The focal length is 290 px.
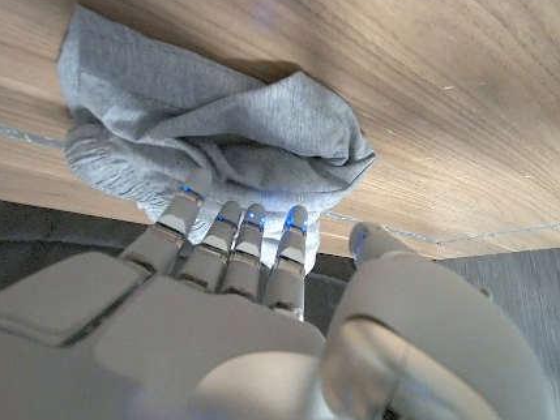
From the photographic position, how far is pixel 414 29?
0.510ft

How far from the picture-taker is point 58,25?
0.489 ft

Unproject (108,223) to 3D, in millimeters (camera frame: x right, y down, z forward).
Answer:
(-317, 24, 515)

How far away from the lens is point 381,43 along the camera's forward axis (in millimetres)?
164

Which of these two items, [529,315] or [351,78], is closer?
[351,78]

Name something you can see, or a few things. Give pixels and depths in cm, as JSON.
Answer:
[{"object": "gray shorts", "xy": [209, 119], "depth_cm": 17.8}]

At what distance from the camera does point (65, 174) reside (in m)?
0.321

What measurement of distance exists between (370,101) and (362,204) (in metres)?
0.216

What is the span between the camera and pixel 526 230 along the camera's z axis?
519 millimetres

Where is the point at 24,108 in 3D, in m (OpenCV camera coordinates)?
(-0.194, -0.070, 0.211)

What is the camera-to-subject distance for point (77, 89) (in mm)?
171

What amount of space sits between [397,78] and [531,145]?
16.2 cm

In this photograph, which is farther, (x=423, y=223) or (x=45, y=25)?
(x=423, y=223)

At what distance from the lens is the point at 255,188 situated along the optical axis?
0.606ft

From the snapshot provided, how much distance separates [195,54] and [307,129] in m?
0.080

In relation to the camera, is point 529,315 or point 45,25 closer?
point 45,25

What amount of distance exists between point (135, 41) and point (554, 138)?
32.0cm

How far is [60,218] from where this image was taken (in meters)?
0.476
